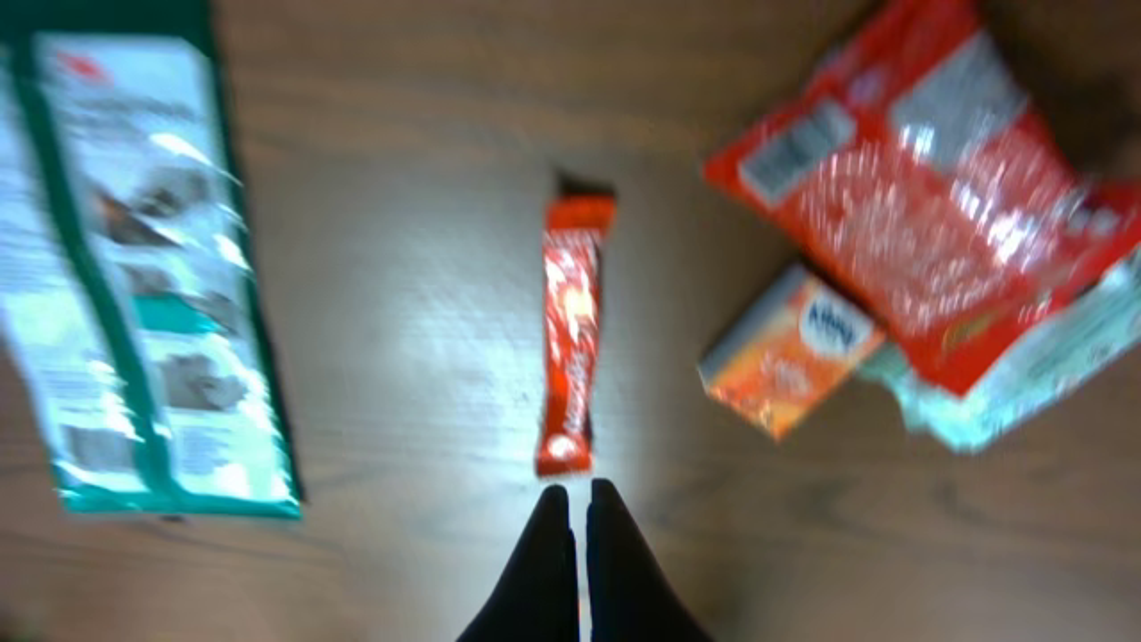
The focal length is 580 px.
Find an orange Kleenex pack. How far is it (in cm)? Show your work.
Position in the image: (787, 355)
Opposite edges: (733, 408), (843, 298)
Size in the image = sqrt((843 - 733)^2 + (408 - 298)^2) = 156 px
Real size: about 7.1 cm
Depth = focal length * real size / size in the image = 580 * 7.1 / 156 = 26.4 cm
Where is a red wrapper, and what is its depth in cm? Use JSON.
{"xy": [580, 216], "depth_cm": 26.7}
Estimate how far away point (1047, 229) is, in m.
0.213
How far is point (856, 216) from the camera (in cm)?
23.3
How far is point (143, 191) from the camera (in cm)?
25.4
